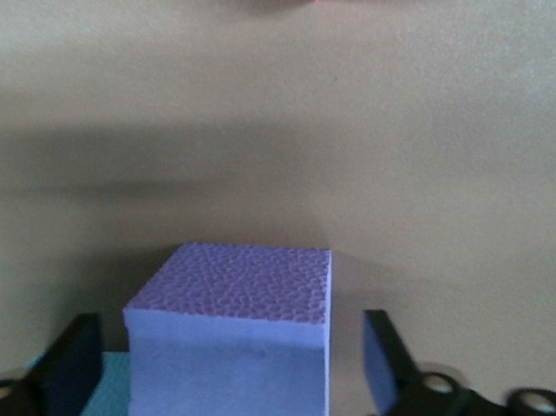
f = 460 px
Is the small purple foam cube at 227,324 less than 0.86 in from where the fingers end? no
